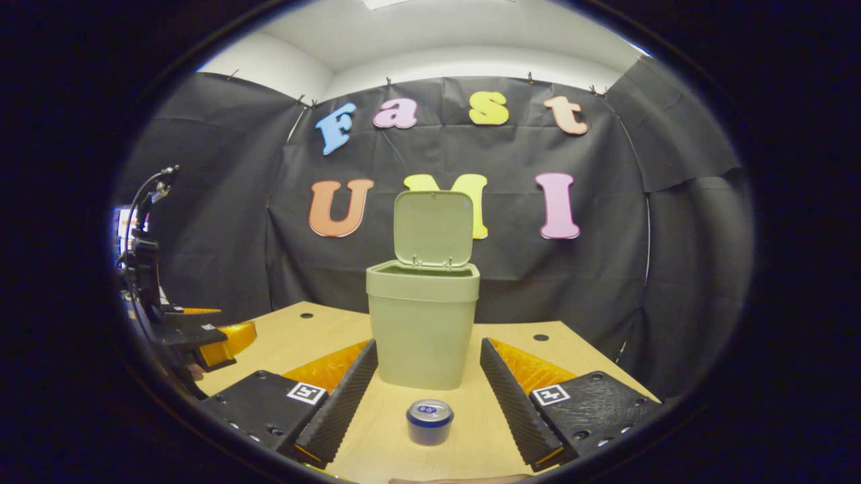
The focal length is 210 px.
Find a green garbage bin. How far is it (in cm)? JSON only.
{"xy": [422, 286], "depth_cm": 34.8}
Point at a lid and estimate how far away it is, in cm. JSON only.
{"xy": [432, 212], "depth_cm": 52.2}
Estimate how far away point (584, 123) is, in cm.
65.2
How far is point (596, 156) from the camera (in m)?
0.66
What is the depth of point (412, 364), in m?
0.37
